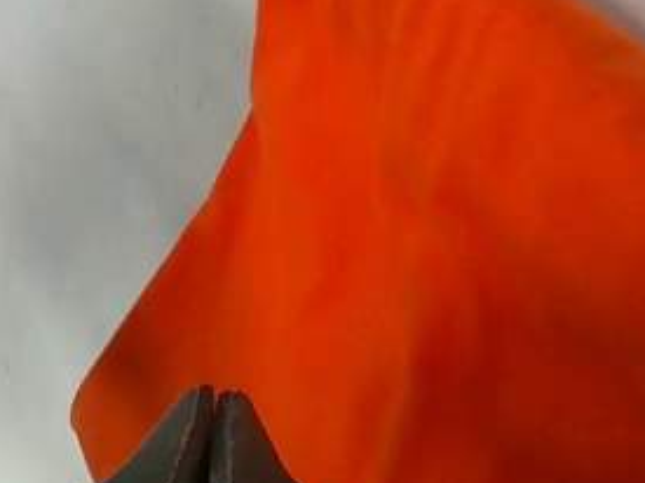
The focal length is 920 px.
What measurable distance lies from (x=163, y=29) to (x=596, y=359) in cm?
25.1

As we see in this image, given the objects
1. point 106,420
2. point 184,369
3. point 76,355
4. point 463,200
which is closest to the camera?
point 463,200

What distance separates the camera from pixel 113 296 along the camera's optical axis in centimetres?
35.5

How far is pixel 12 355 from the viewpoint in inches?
16.72

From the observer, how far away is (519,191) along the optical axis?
0.162m

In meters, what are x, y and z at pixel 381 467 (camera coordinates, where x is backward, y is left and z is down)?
(-0.184, -0.012, 0.046)

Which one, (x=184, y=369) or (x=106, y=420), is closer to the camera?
(x=184, y=369)

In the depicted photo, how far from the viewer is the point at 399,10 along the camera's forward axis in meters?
0.191

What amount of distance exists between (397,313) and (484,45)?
5.5 cm

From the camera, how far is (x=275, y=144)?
234 millimetres

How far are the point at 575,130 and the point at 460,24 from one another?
0.118ft

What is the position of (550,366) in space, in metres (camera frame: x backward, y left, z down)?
(-0.158, -0.038, 0.021)

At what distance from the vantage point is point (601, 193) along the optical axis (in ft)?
0.488

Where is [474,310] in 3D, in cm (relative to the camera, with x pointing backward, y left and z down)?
(-17.1, -2.8, 1.3)

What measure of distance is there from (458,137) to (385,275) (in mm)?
37

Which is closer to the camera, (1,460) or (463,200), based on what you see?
(463,200)

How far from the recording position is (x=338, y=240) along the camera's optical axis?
21.4 cm

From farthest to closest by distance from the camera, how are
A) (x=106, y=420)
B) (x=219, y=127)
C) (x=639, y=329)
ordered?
(x=219, y=127), (x=106, y=420), (x=639, y=329)

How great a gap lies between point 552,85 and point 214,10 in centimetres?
19.3

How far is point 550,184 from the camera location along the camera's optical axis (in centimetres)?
15.6

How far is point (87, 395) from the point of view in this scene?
0.929 ft

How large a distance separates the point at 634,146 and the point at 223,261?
5.19 inches

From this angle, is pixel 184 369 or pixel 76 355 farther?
pixel 76 355
